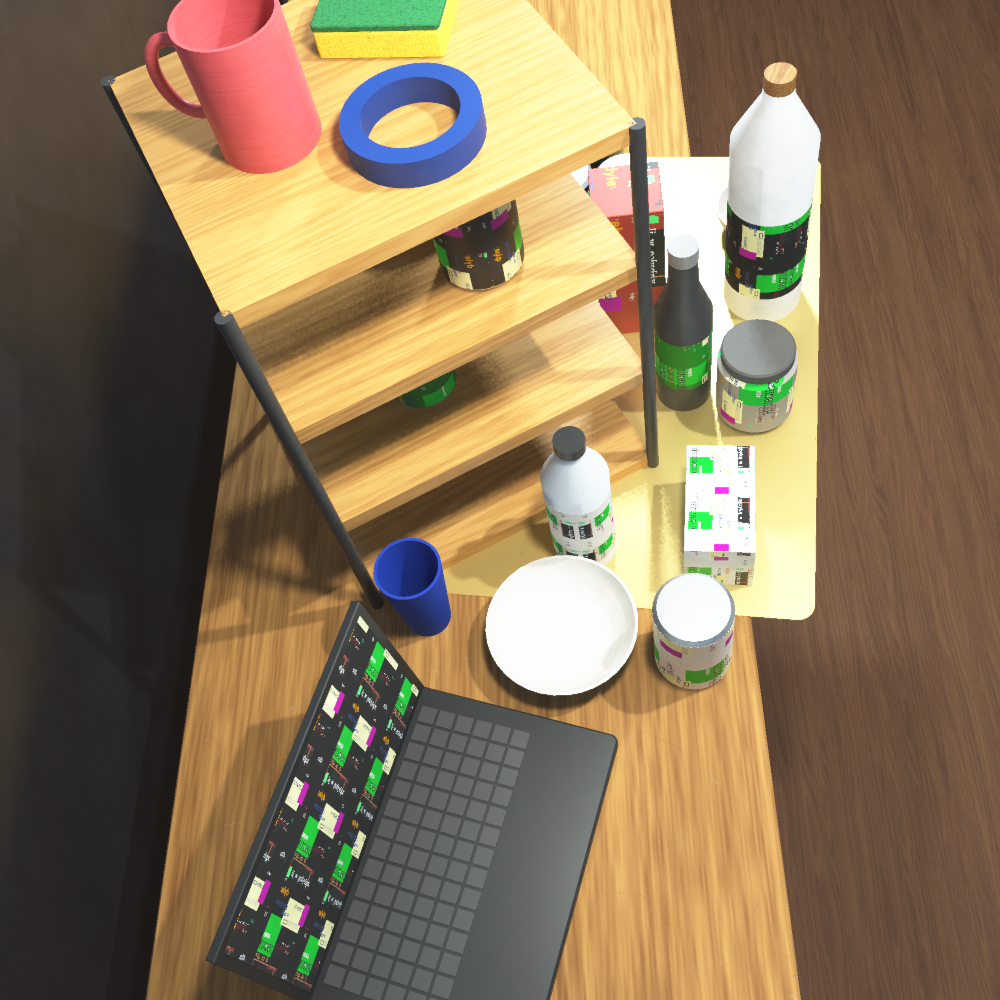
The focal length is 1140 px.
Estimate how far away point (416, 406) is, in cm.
109.8
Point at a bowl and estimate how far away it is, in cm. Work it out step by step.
Location: (561, 625)
Endpoints: (486, 625), (637, 625)
Span in the image = 637 - 486 = 151 px
True span ≈ 14.8 cm
Depth = focal length · true span / span in the image = 1140 · 14.8 / 151 = 111.7 cm
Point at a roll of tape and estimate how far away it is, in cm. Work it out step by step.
Location: (427, 155)
Endpoints: (345, 146), (482, 104)
Span in the image = √((482 - 345)² + (146 - 104)²) = 143 px
True span ≈ 10.5 cm
Depth = focal length · true span / span in the image = 1140 · 10.5 / 143 = 83.7 cm
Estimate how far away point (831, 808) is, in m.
1.74
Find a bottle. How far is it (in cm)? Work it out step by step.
Location: (578, 498)
Endpoints: (545, 500), (610, 492)
Span in the image = √((610 - 545)² + (500 - 492)²) = 65 px
True span ≈ 6.1 cm
Depth = focal length · true span / span in the image = 1140 · 6.1 / 65 = 107.0 cm
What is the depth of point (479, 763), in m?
1.07
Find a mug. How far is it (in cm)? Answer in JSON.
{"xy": [241, 80], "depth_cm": 79.2}
